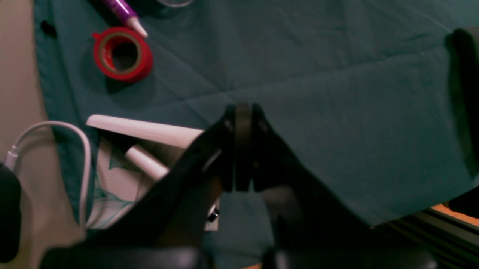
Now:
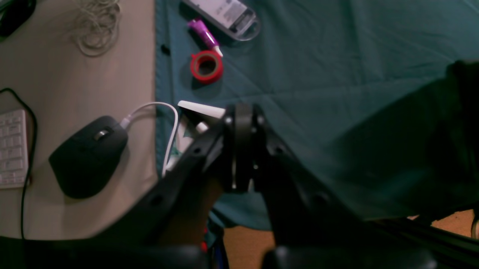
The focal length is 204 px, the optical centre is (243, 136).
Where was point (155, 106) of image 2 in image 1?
[51, 127]
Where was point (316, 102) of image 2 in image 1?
[292, 97]
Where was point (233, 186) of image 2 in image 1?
on the gripper
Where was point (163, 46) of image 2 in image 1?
[44, 23]
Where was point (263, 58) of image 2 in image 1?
[212, 35]
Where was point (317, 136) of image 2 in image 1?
[297, 145]
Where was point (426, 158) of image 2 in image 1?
[421, 155]
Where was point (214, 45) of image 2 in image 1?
[130, 16]
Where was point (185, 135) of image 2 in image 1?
[111, 166]
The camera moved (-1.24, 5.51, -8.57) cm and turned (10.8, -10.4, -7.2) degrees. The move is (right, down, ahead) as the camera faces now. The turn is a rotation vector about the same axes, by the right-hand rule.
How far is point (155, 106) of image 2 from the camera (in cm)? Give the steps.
Match in image 1: (51, 127)
Lens distortion: small
With the camera's turn undone = (51, 127) rotated by (-10.8, 10.4, 7.2) degrees = (111, 145)
Parallax in x = 111 − 155 = -44 px
Pixels from centre = 111 − 243 = -132 px
Depth = (focal length × move right − pixels from centre × move ahead) / parallax = (204 × (-1.24) − (-132) × (-8.57)) / (-44) = (-252.96 − 1131.24) / (-44) = -1384.2 / (-44) = 31.5 cm
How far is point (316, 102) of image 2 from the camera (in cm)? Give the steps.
Match in image 1: (292, 97)
Lens distortion: small
With the camera's turn undone = (292, 97) rotated by (-10.8, 10.4, 7.2) degrees = (335, 144)
Parallax in y = 144 − 102 = 42 px
Pixels from centre = 144 − 136 = 8 px
Depth = (focal length × move down − pixels from centre × move ahead) / parallax = (204 × 5.51 − 8 × (-8.57)) / 42 = (1124.04 − (-68.56)) / 42 = 1192.6 / 42 = 28.4 cm
